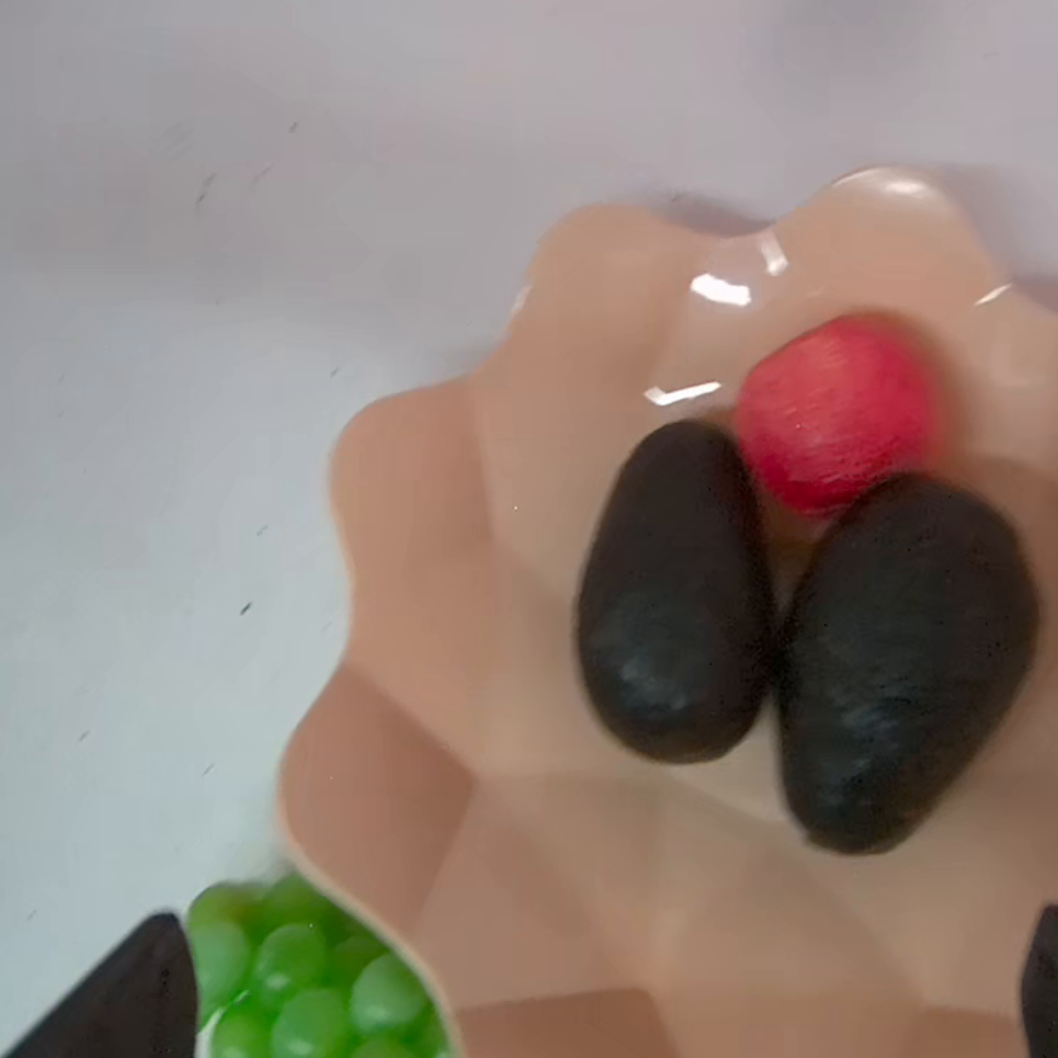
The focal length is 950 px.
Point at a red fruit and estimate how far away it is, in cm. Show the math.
Location: (841, 407)
Endpoints: (747, 463), (924, 364)
Apparent span = √((924 - 747)² + (463 - 364)²) = 203 px
Physical span ≈ 5.4 cm
Distance = focal length · physical span / apparent span = 950 · 5.4 / 203 = 25.3 cm
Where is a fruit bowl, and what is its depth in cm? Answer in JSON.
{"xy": [728, 1004], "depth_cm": 23.1}
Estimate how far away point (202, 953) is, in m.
0.236
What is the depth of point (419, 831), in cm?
24.8
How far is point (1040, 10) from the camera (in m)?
0.384
